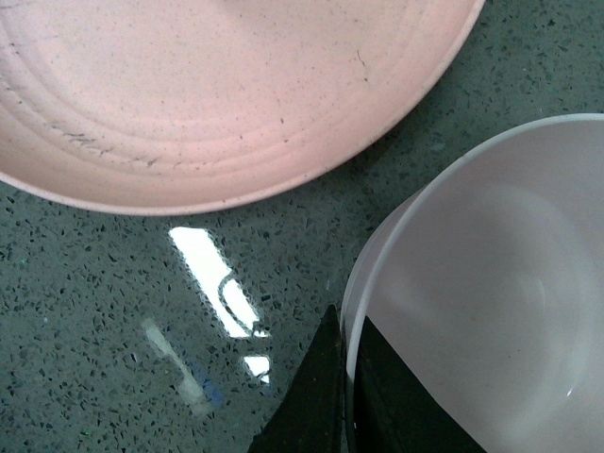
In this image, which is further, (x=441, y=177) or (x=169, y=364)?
(x=169, y=364)

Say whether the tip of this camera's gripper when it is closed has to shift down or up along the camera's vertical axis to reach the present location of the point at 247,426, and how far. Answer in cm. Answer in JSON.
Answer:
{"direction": "down", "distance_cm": 5.1}

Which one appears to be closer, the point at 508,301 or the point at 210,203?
the point at 210,203

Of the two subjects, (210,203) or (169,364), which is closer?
(210,203)

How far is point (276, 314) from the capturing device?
0.475 feet

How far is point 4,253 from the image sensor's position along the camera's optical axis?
14.8cm

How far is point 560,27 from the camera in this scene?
0.153 metres

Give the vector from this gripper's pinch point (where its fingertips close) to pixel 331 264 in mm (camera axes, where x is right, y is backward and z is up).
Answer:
(3, -45, 10)

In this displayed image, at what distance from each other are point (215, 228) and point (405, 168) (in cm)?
7.9

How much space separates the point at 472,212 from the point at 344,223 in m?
0.046

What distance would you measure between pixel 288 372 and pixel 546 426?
0.093m

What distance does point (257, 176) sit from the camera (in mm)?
132

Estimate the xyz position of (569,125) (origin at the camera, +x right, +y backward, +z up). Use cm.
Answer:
(6.2, -8.7, 2.5)

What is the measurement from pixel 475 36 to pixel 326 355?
14.6 cm

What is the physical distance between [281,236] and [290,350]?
4.4 centimetres

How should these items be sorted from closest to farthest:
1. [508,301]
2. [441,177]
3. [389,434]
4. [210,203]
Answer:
[389,434]
[441,177]
[210,203]
[508,301]

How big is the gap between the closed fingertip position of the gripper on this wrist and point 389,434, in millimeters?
40

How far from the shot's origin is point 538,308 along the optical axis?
0.137 meters

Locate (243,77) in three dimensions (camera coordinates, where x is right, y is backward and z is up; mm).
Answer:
(-23, -147, 60)

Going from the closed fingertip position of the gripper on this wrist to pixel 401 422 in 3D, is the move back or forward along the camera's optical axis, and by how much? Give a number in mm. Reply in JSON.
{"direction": "back", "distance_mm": 37}

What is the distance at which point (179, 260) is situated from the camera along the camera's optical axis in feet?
0.482

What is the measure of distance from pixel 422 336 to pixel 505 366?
0.033 metres

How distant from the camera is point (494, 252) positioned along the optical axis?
135 millimetres

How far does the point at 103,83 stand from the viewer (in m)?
0.147

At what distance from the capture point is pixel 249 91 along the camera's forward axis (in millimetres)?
146

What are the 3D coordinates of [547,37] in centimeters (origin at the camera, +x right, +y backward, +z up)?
(10.1, -15.3, 8.0)

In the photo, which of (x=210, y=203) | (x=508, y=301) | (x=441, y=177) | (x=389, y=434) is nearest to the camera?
(x=389, y=434)
